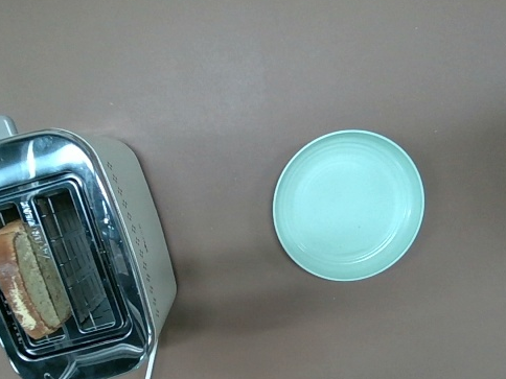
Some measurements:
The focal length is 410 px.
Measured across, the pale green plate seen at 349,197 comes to 7.9 inches.
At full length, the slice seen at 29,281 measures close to 4.0 inches.
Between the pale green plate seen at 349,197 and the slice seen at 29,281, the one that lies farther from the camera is the pale green plate.
